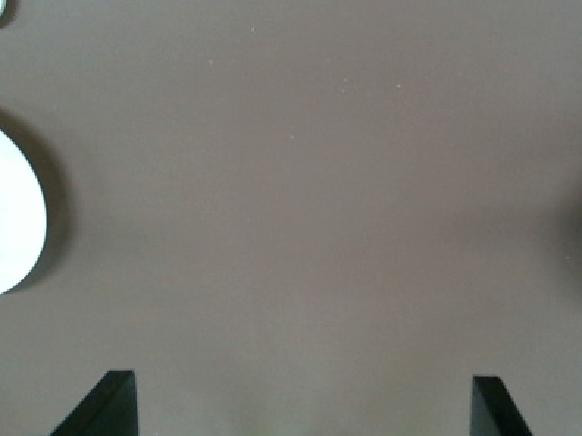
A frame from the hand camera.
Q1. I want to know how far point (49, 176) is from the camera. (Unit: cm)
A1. Roughly 62.4 cm from the viewpoint.

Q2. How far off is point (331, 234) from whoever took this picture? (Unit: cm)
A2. Its depth is about 61.2 cm.

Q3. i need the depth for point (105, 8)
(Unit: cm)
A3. 55.0 cm or so.

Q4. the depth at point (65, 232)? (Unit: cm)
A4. Its depth is about 64.7 cm.

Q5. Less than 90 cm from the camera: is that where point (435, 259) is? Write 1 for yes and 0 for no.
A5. 1

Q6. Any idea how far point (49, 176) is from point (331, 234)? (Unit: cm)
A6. That's roughly 30.4 cm.

